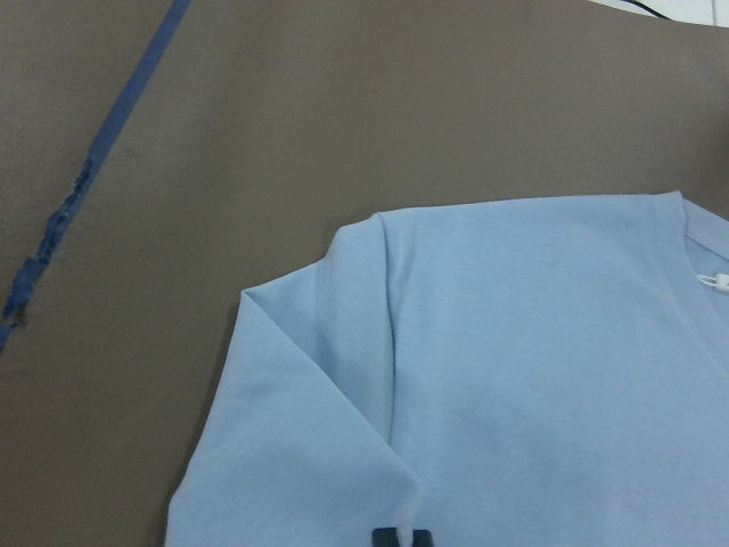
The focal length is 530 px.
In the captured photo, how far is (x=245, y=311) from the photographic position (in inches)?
8.91

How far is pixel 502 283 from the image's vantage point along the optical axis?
0.250m

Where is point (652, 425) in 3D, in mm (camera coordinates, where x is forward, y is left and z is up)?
(230, -125, -65)

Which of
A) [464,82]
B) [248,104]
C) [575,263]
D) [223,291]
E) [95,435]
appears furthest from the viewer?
[464,82]

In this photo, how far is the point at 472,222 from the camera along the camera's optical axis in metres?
0.261

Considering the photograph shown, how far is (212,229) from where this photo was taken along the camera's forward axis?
24.8 centimetres

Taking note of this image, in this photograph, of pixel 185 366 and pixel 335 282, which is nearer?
pixel 185 366

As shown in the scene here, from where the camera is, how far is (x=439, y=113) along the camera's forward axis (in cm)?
29.0

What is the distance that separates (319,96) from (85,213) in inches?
5.18

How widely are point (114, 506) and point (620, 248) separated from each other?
0.827 ft

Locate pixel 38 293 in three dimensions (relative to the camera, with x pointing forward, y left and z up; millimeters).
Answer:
(228, 141, -7)

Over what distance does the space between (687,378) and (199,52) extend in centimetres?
29.6

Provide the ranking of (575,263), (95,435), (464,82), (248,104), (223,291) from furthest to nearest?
(464,82), (248,104), (575,263), (223,291), (95,435)

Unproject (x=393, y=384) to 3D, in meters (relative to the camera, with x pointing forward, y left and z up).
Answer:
(0.226, -0.012, -0.046)

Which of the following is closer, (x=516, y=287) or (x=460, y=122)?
(x=516, y=287)

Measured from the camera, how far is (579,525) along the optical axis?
0.210 metres

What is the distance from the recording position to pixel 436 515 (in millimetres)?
206

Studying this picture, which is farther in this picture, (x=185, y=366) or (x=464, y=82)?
(x=464, y=82)

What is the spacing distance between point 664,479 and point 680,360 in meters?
0.055

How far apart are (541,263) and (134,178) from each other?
0.658 feet

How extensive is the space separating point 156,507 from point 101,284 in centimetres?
9.7

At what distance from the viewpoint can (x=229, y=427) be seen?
7.90 inches

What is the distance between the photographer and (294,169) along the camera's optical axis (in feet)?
0.874
